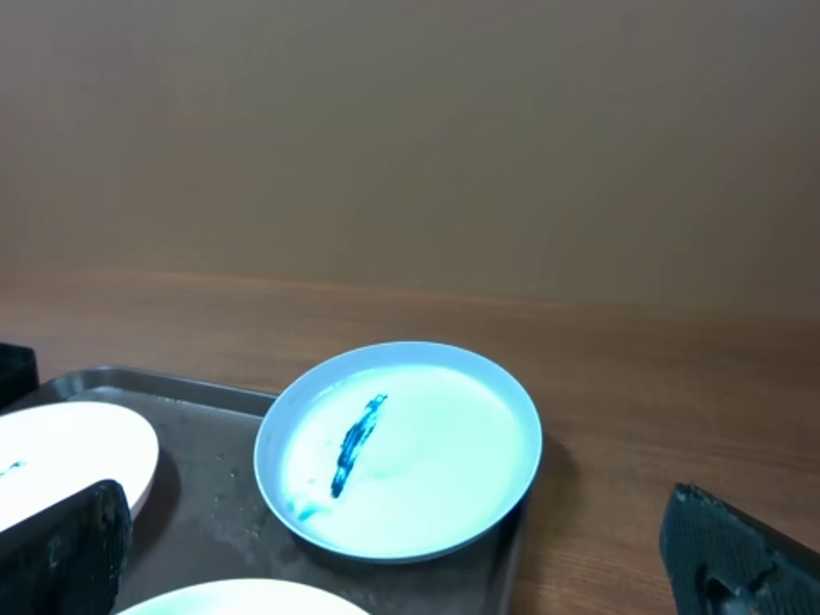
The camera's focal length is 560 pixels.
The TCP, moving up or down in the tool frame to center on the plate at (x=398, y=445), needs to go 0.17 metres down.
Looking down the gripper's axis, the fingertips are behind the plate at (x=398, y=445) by 0.23 metres.
